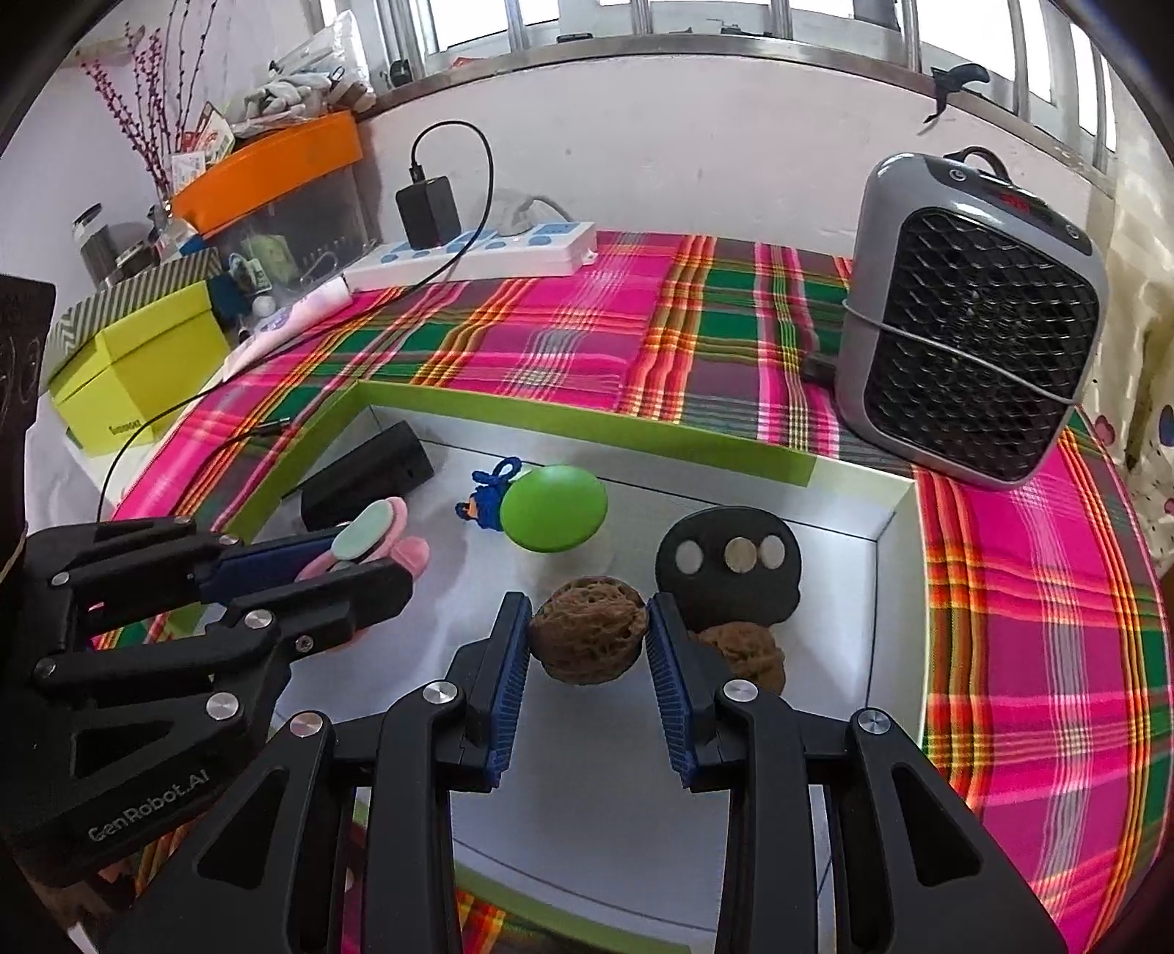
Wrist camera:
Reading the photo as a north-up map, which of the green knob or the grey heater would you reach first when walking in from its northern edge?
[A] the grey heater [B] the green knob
A
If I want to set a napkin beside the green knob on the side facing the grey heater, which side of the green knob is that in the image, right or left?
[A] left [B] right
B
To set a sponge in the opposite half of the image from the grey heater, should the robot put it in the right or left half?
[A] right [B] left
B
